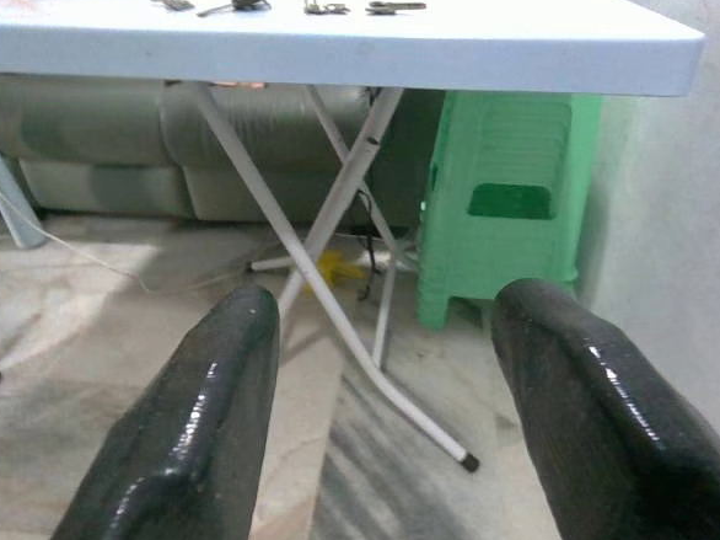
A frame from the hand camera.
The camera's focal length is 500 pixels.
So how far away from us is the spot at pixel (447, 511) in this picture? Tell me briefly.
Answer: Estimated at 81.8cm.
Depth-wise, which is further back, the spot at pixel (505, 267) or the spot at pixel (268, 381)? Tell me briefly.
Answer: Farther: the spot at pixel (505, 267)
Could you tell me how far apart the spot at pixel (447, 511) and the spot at pixel (31, 373) really are? Tell me briefly.
Answer: Best guess: 91.0cm.
